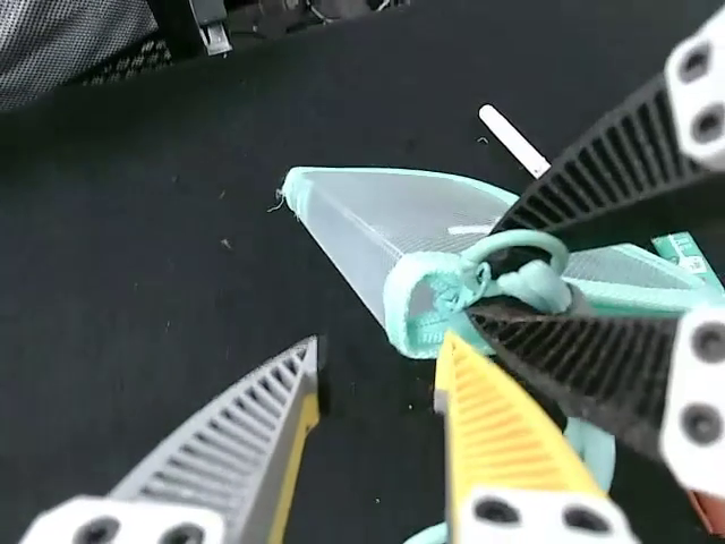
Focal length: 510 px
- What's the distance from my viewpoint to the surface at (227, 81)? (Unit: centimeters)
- 41 cm.
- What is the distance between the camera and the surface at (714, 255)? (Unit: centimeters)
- 32 cm.
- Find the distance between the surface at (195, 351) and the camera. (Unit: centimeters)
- 30 cm.
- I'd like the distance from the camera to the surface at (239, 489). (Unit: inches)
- 3 in.
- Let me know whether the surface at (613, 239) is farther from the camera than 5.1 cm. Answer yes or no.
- Yes.
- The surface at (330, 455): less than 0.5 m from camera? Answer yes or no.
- Yes.
